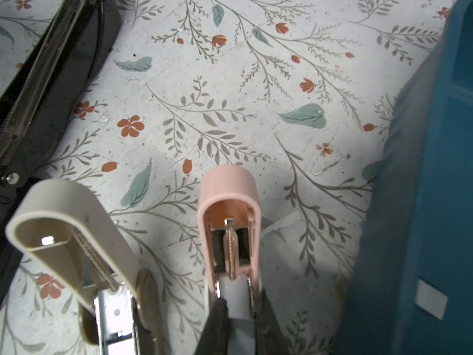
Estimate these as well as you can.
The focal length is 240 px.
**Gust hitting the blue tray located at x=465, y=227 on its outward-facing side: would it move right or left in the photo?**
left

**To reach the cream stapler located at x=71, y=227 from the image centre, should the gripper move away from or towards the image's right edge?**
away from

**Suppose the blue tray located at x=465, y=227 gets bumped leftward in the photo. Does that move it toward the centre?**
yes

